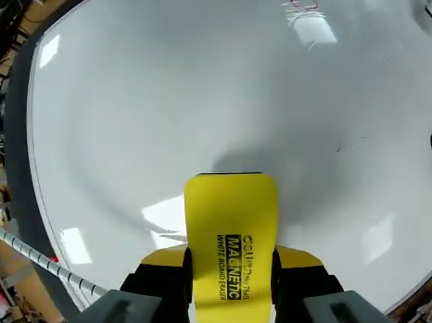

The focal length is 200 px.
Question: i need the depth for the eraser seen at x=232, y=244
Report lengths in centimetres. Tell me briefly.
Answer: 9.2 cm from the camera.

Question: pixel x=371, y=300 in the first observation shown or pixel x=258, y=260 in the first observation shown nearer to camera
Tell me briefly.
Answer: Going with pixel x=258, y=260 in the first observation shown.

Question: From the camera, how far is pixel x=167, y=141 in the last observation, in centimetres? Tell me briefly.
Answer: Roughly 15.4 cm from the viewpoint.

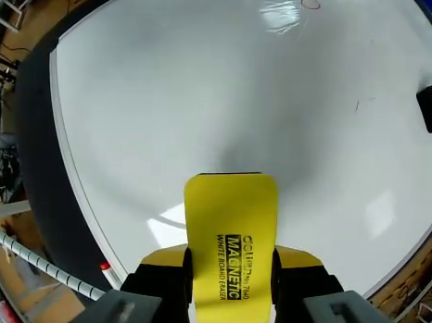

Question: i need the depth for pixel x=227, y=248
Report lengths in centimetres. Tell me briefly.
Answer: That's 9.3 cm.

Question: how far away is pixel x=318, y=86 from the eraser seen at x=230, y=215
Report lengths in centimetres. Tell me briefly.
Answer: Looks like 17.3 cm.

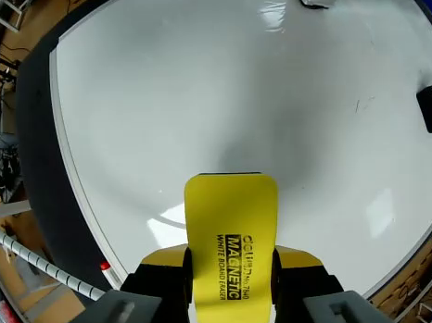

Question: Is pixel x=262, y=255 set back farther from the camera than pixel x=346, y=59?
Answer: no

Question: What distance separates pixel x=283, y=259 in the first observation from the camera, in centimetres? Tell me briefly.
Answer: The camera is 8.2 cm from pixel x=283, y=259 in the first observation.

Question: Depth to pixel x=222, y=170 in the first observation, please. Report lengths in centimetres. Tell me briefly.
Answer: The depth is 15.0 cm.

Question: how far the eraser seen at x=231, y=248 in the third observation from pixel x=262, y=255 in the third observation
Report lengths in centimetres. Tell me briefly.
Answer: Approximately 1.7 cm.

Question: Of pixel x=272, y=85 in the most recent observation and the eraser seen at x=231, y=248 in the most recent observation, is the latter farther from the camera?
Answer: no

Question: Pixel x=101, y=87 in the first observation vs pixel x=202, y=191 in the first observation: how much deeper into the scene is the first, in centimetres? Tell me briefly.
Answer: Roughly 6.5 cm.

